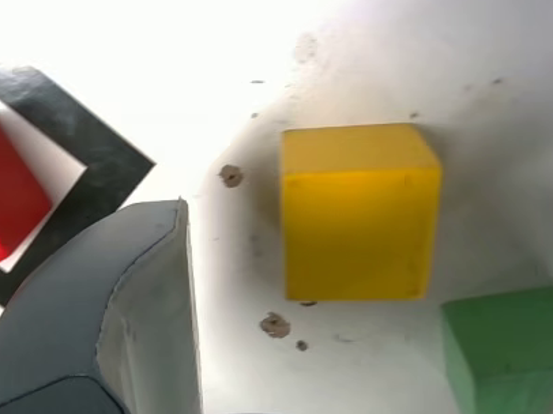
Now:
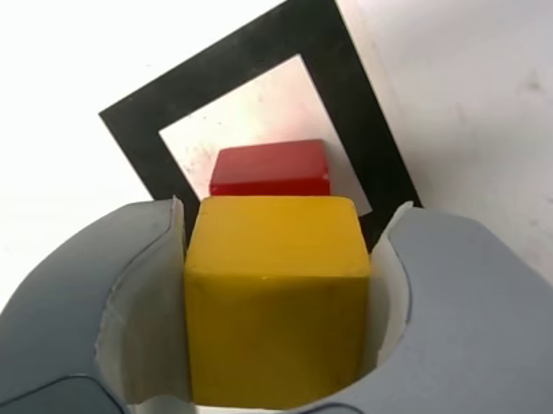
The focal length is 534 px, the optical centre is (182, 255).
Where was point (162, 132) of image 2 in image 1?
out of view
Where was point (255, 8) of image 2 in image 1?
out of view
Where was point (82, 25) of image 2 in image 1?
out of view
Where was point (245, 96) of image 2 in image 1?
out of view
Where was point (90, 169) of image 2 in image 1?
out of view
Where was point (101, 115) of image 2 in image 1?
out of view
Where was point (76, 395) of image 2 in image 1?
on the gripper
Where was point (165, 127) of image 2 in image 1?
out of view
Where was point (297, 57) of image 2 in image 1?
out of view
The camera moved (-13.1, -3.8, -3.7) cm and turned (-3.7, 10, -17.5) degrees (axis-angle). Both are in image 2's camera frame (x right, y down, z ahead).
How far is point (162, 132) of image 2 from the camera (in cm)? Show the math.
Match in image 1: out of view, so can't triangulate
Depth ≈ 21.4 cm
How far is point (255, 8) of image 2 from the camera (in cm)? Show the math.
Match in image 1: out of view, so can't triangulate
Depth ≈ 18.6 cm
